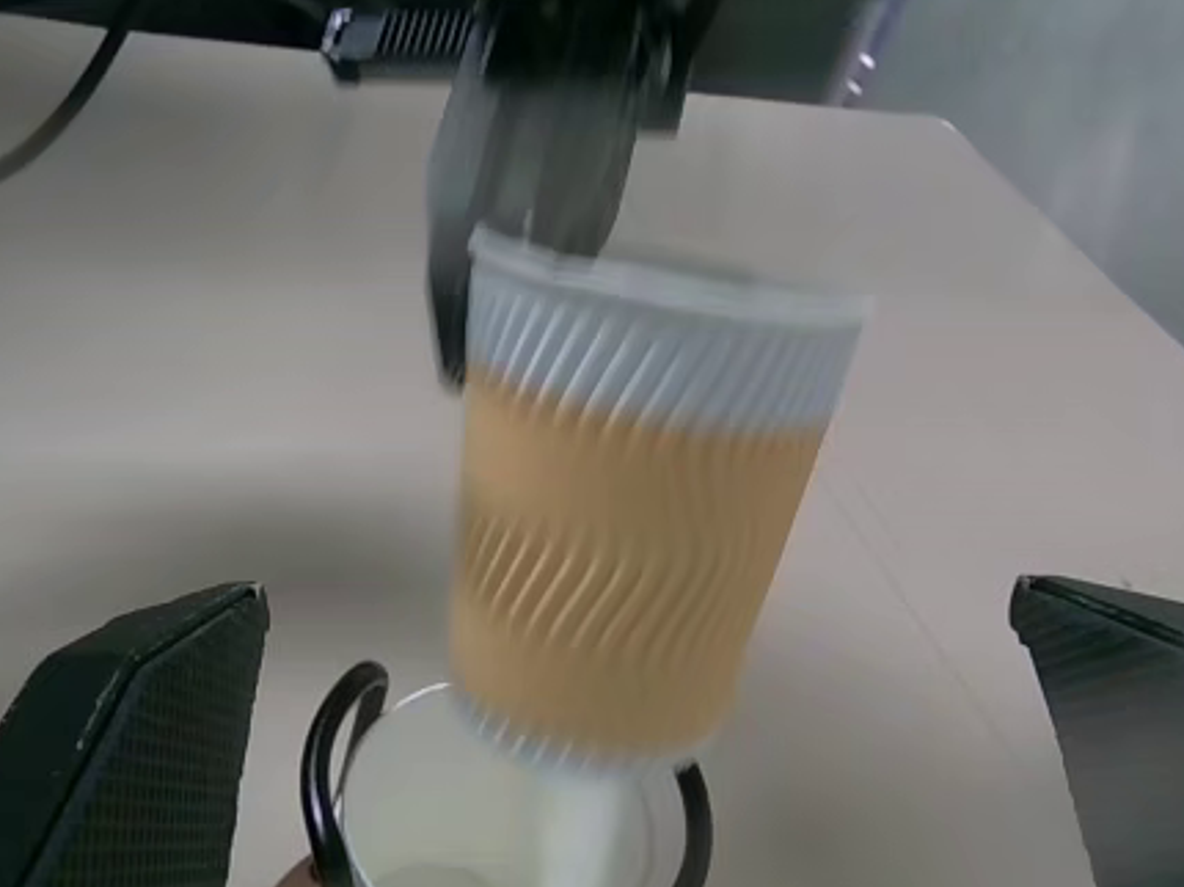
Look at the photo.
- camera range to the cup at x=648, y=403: 6.3 inches
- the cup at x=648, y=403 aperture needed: 2.2 inches
